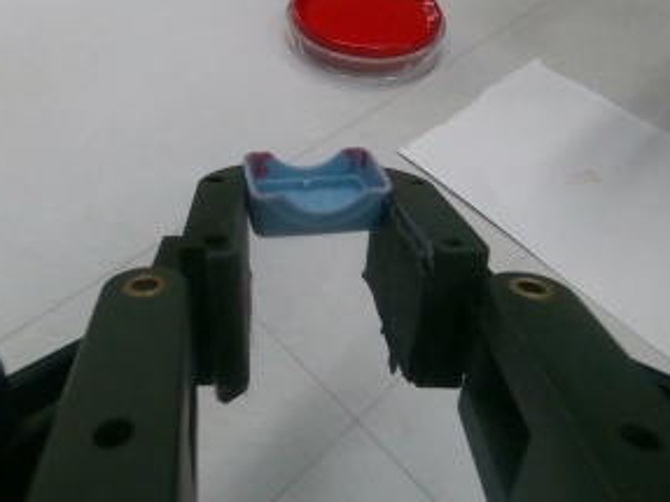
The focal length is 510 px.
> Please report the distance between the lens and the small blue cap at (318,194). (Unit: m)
0.087
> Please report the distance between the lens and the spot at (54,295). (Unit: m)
0.161
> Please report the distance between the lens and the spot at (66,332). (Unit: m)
0.154
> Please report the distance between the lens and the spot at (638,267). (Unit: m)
0.199
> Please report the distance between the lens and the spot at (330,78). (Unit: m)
0.248
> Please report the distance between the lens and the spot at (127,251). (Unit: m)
0.175
